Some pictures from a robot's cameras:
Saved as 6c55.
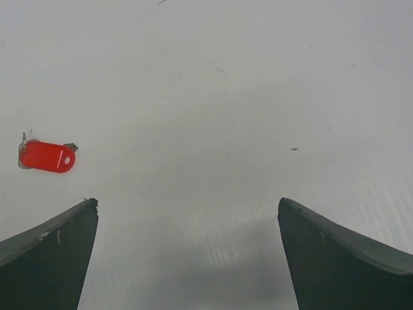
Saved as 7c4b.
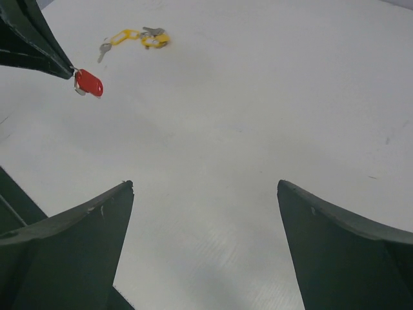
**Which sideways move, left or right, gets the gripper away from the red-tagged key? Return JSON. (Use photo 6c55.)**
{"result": "right"}

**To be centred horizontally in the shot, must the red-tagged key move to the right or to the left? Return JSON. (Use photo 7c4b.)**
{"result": "right"}

